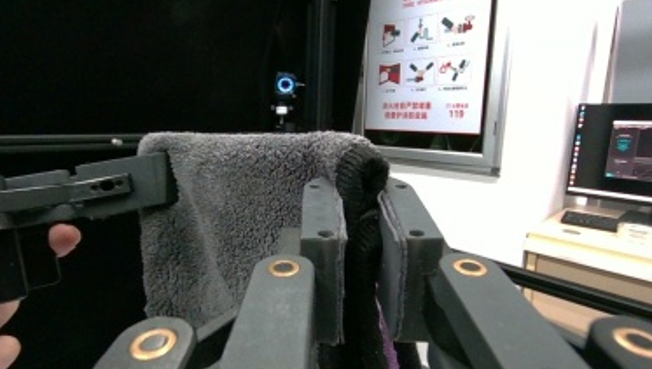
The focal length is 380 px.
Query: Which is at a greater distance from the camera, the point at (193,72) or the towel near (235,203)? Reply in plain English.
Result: The point at (193,72).
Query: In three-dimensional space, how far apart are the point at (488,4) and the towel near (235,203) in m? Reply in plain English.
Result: It comes to 1.32 m.
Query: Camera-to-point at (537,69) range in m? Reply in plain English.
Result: I'd estimate 1.23 m.
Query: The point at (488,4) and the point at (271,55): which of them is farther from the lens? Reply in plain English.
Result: Probably the point at (271,55).
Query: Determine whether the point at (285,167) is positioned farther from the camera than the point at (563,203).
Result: No
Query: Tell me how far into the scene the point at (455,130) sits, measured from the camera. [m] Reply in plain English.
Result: 1.33 m, roughly.
